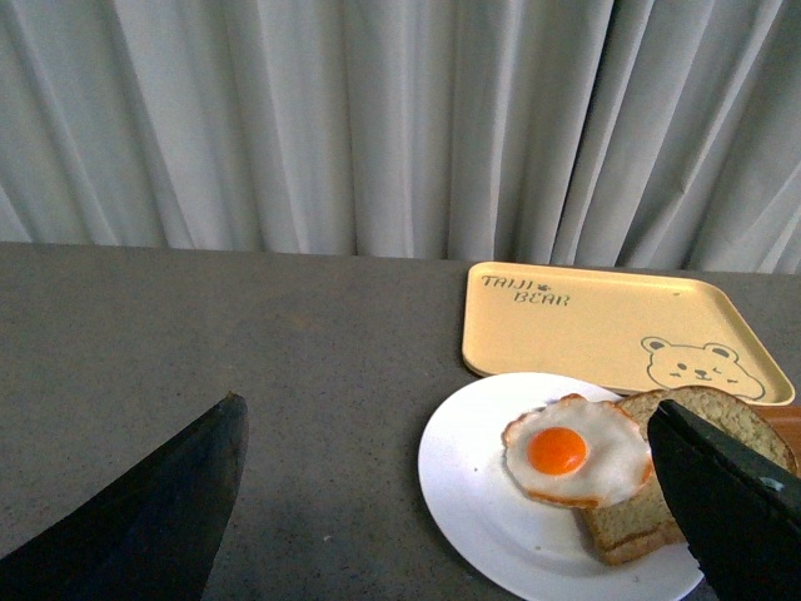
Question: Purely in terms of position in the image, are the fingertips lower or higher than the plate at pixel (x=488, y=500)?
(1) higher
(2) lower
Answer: 1

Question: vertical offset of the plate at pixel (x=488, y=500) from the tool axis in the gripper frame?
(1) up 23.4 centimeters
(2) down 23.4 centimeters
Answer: 2

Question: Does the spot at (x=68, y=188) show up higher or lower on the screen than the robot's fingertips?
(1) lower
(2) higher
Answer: 2

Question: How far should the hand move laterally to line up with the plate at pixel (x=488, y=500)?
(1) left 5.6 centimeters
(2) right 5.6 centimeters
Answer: 2

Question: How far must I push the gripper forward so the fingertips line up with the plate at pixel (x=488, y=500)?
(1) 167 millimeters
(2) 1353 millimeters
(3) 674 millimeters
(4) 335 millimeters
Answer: 1

